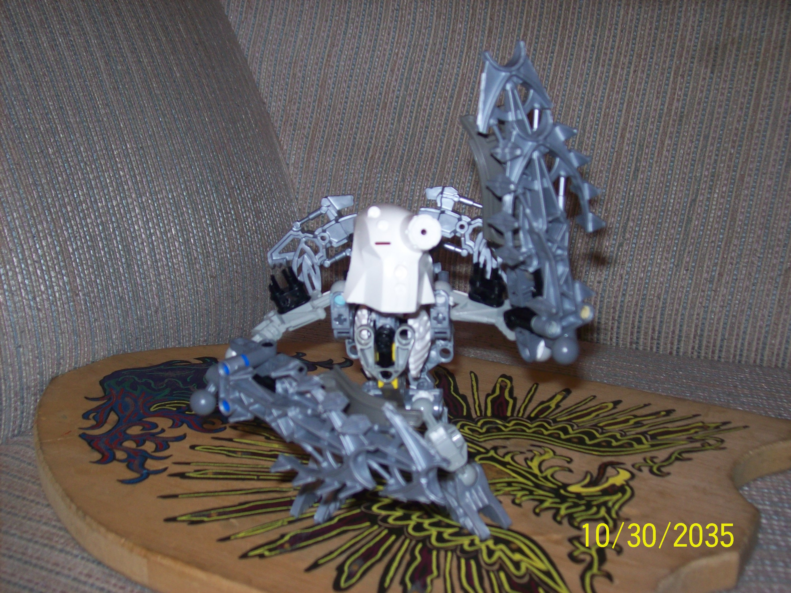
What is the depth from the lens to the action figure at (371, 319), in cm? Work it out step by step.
Opposite edges: (533, 68), (292, 517)
Actual size across the line of sight ~ 19.7 cm
Size in the image = sqrt((533 - 292)**2 + (517 - 68)**2) = 510 px
Focal length ~ 1030 px
Depth = focal length * actual size / size in the image = 1030 * 19.7 / 510 = 39.8 cm
